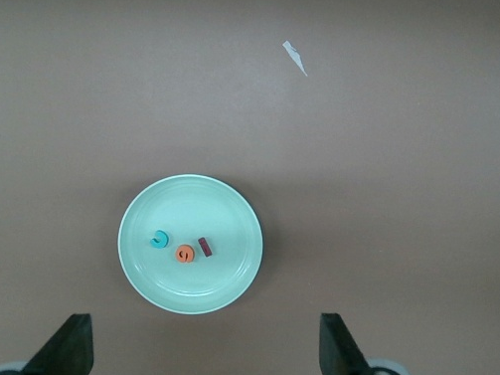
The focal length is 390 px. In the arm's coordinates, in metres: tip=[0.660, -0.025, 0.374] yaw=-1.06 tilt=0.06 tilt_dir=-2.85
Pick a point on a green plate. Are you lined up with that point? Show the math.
Green plate: at (192, 207)
Spot straight below the gripper: (227, 183)
Error right in the picture ≈ -0.050 m
Error up in the picture ≈ -0.035 m
Picture right, in the arm's axes = (cos(yaw), sin(yaw)) = (cos(-1.06), sin(-1.06)) = (0.489, -0.872)
Picture up, in the arm's axes = (-sin(yaw), cos(yaw)) = (0.872, 0.489)
Move = error right · picture right + error up · picture up = -0.050 · (0.489, -0.872) + (-0.035) · (0.872, 0.489) = (-0.055, 0.026) m
Goal = tip + move = (0.660, -0.025) + (-0.055, 0.026) = (0.605, 0.001) m
Length of the move = √((-0.055)² + 0.026²) = 0.061 m
Lined up (within 0.02 m)? 0.061 ≥ 0.02, so no
